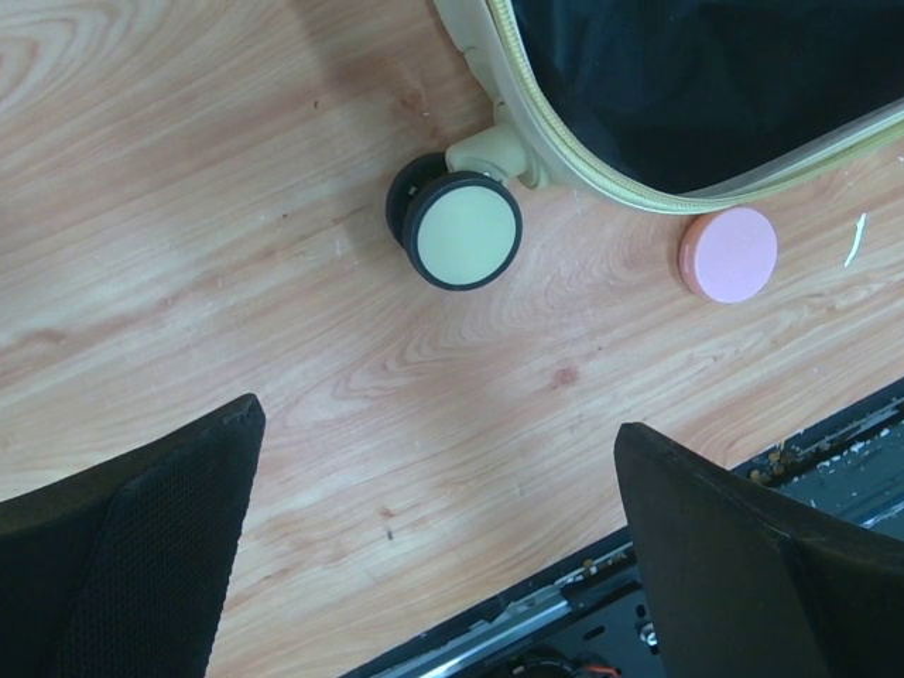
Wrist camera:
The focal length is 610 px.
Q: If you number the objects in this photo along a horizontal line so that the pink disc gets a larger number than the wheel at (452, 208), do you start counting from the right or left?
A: Left.
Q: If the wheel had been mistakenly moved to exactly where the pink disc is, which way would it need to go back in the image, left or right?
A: Left.
